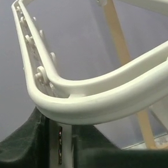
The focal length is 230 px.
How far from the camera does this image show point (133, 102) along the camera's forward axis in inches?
3.22

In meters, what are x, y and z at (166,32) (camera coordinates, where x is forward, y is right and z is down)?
(0.634, 0.228, -0.143)

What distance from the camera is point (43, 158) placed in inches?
3.80

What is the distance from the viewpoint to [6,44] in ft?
1.95

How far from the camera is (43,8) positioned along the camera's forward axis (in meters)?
0.57

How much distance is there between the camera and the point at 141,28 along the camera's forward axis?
2.040ft

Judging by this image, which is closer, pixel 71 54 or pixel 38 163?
pixel 38 163

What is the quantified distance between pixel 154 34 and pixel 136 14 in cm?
7.9

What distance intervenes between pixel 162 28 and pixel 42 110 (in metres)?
0.60

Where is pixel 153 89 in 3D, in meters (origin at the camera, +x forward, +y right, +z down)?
(0.082, 0.024, 0.002)

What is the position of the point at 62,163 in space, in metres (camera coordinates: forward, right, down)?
(0.110, -0.010, 0.038)

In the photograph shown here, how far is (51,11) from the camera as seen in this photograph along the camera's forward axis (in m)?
0.58

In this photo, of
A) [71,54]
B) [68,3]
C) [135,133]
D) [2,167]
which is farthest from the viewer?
[135,133]

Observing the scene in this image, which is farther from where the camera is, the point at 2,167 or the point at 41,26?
the point at 41,26

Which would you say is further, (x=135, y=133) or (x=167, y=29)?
(x=135, y=133)

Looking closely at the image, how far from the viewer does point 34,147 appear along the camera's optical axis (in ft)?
0.25

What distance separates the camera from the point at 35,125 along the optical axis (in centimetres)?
10.0

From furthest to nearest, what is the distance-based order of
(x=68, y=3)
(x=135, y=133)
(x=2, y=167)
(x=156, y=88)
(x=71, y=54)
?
1. (x=135, y=133)
2. (x=71, y=54)
3. (x=68, y=3)
4. (x=156, y=88)
5. (x=2, y=167)

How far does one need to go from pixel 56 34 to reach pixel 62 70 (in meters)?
0.10

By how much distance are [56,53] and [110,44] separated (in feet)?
0.49

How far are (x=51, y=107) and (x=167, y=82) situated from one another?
0.04m

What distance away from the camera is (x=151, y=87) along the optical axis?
82 mm

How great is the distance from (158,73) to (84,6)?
0.54 meters
